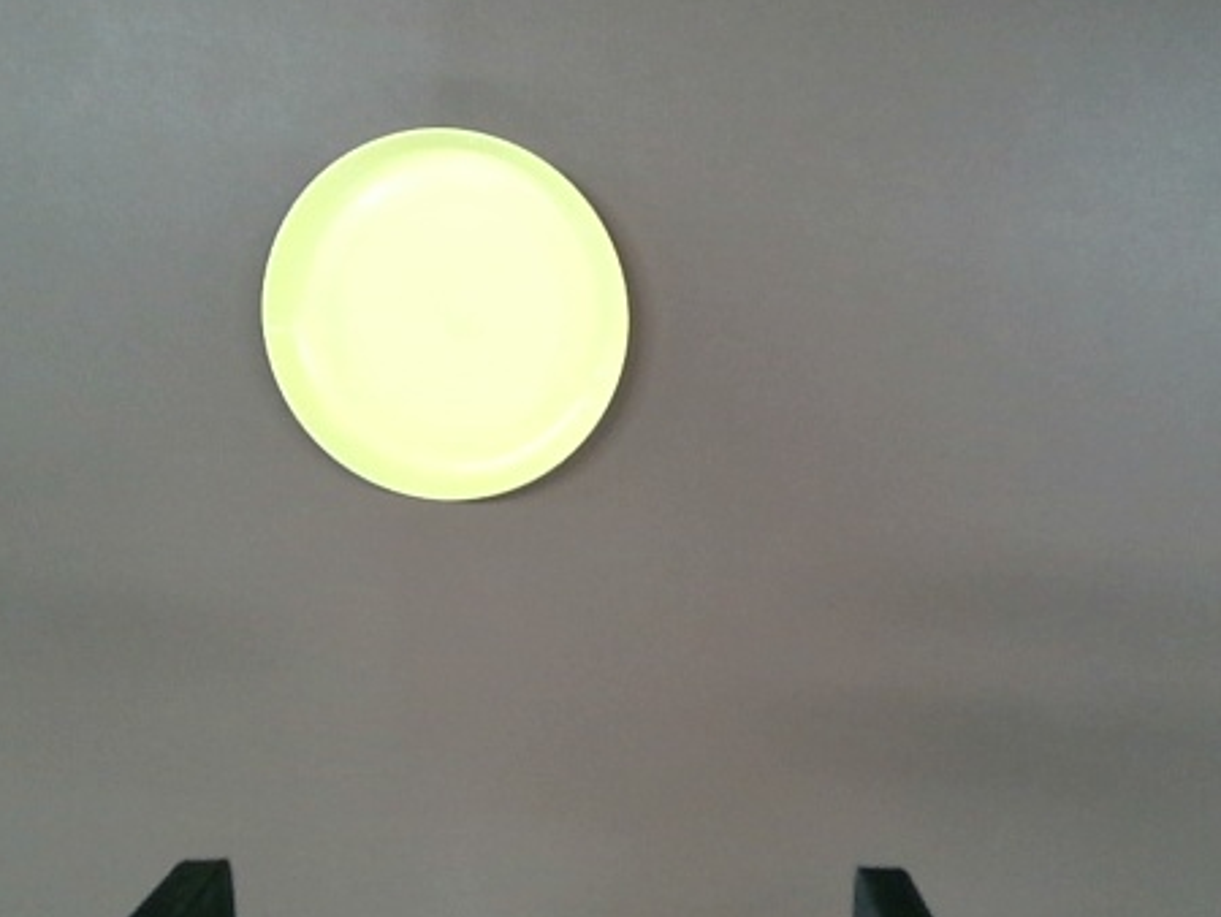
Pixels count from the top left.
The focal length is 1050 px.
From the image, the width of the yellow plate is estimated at 18.4 centimetres.
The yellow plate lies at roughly 53.9 centimetres from the camera.
